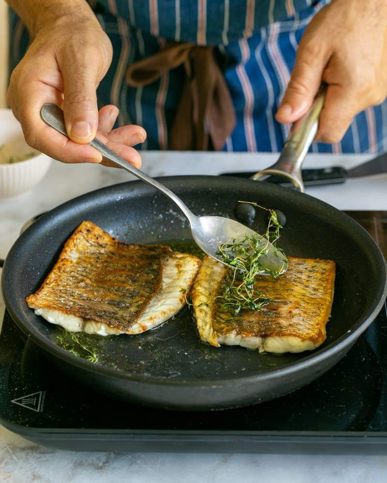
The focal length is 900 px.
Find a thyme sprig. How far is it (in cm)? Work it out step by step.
Location: (249, 266)
Edge pixels: (233, 314), (266, 208)
Apparent span = sqrt((266 - 233)**2 + (314 - 208)**2) = 111 px
Actual span ~ 7.4 cm
Depth = focal length * actual span / apparent span = 900 * 7.4 / 111 = 60.0 cm
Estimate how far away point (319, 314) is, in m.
0.571
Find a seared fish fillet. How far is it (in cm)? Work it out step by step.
Location: (113, 285)
Edge pixels: (26, 299), (194, 277)
Apparent span = sqrt((194 - 26)**2 + (299 - 277)**2) = 169 px
Actual span ~ 11.3 cm
Depth = focal length * actual span / apparent span = 900 * 11.3 / 169 = 60.2 cm
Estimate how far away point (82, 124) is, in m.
0.556
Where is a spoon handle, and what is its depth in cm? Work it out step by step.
Location: (110, 154)
Edge pixels: (41, 108), (195, 217)
Apparent span = sqrt((195 - 41)**2 + (217 - 108)**2) = 189 px
Actual span ~ 12.1 cm
Depth = focal length * actual span / apparent span = 900 * 12.1 / 189 = 57.6 cm
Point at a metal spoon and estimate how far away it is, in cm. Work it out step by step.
Location: (197, 223)
Edge pixels: (40, 111), (282, 272)
Apparent span = sqrt((282 - 40)**2 + (272 - 111)**2) = 291 px
Actual span ~ 20.1 cm
Depth = focal length * actual span / apparent span = 900 * 20.1 / 291 = 62.2 cm
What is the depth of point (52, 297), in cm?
57.6
